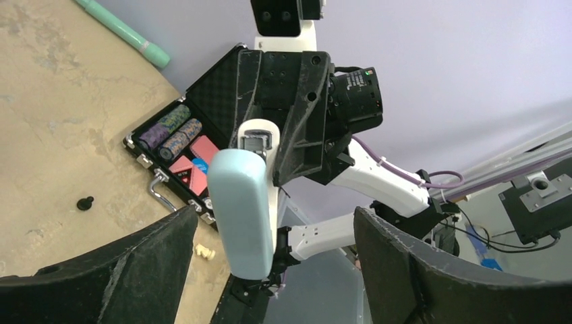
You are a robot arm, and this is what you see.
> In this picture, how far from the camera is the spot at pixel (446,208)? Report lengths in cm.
approx. 49.5 centimetres
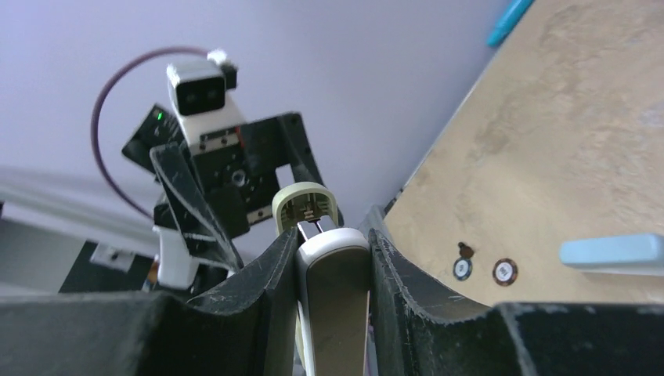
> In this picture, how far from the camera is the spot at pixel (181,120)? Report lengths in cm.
approx. 30.2 centimetres
